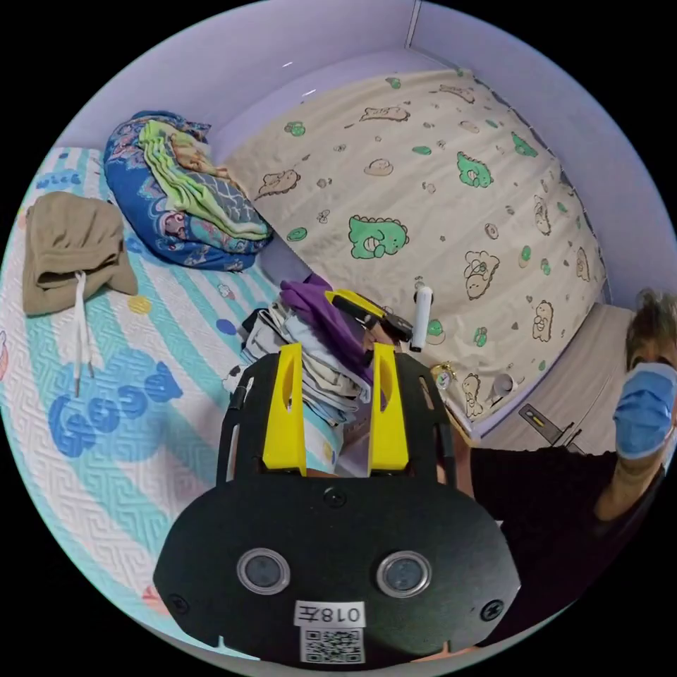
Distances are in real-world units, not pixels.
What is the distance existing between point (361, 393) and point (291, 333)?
236mm

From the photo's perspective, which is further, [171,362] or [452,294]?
[452,294]

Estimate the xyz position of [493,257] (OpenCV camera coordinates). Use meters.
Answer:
(0.684, -0.391, 0.680)

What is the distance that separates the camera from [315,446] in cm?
42.6

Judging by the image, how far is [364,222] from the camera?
65.8cm

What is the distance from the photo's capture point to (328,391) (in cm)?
49.4

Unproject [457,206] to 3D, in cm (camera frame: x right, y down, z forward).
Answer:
(49.3, -58.4, 63.7)

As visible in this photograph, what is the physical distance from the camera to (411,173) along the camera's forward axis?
1.939 ft

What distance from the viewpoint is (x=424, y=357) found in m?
0.826

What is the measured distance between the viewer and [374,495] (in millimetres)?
46

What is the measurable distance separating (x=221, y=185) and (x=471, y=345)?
123.6cm

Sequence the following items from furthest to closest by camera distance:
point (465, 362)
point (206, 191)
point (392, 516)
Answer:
point (465, 362)
point (206, 191)
point (392, 516)

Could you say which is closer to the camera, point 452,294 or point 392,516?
point 392,516

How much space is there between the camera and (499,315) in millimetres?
775

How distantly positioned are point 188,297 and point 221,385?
255 mm

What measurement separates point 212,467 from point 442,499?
0.313m

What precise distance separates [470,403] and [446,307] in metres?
0.489

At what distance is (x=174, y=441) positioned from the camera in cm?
19.8

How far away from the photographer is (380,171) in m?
0.593

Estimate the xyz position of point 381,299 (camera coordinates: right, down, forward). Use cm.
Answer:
(16.1, -18.0, 77.0)

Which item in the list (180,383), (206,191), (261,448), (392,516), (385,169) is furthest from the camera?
(385,169)

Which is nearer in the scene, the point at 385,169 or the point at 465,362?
the point at 385,169

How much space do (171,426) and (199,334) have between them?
227 millimetres
